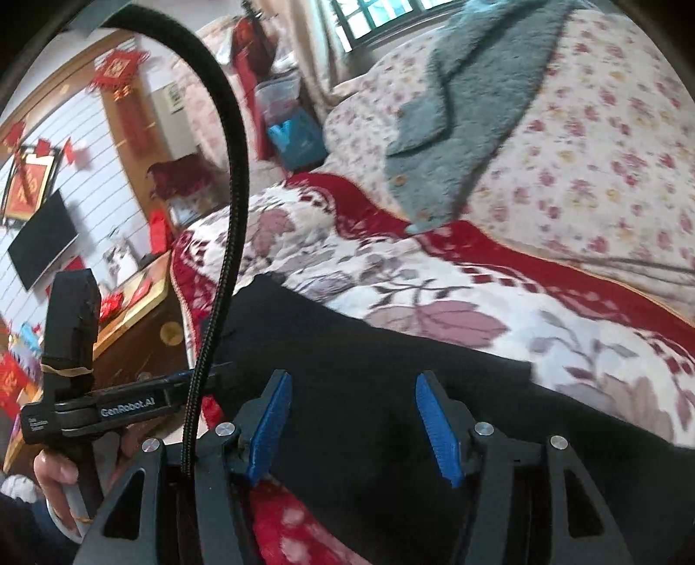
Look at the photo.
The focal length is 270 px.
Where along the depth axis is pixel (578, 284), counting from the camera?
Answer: Pixel (578, 284) sits about 25.9 cm away.
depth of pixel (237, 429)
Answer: Maybe 7.5 cm.
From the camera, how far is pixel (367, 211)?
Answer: Close to 63.2 cm.
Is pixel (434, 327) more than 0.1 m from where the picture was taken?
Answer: Yes
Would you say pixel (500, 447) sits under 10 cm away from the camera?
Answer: Yes
